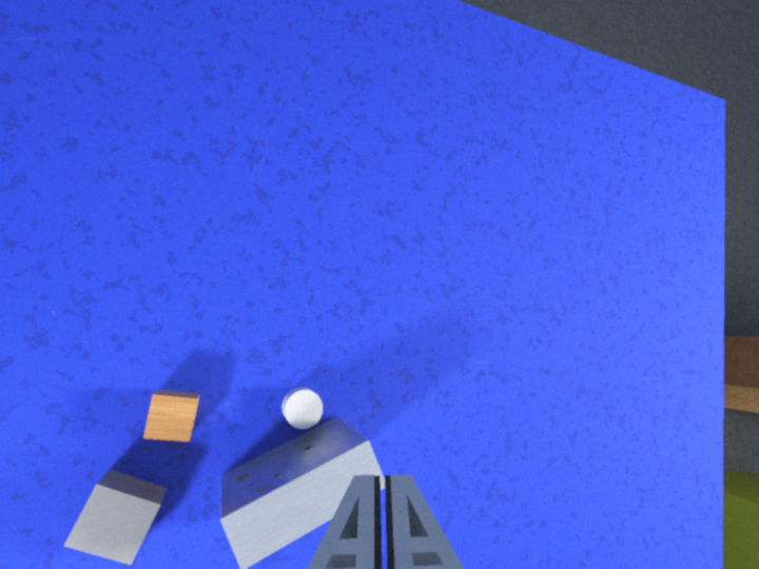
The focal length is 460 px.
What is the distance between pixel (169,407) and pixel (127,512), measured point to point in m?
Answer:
Approximately 0.07 m
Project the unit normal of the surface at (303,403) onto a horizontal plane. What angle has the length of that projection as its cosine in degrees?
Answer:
Approximately 90°
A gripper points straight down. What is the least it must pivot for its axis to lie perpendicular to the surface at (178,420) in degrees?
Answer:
Approximately 0°
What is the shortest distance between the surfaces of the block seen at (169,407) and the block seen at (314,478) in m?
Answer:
Approximately 0.04 m
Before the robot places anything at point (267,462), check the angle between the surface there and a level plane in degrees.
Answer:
Approximately 90°
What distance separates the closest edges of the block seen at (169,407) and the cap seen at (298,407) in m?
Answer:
Approximately 0.07 m
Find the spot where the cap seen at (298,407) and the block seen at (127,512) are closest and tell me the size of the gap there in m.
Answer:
Approximately 0.10 m
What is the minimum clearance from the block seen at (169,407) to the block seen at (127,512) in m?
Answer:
Approximately 0.04 m
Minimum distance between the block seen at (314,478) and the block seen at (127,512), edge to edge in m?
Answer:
Approximately 0.04 m
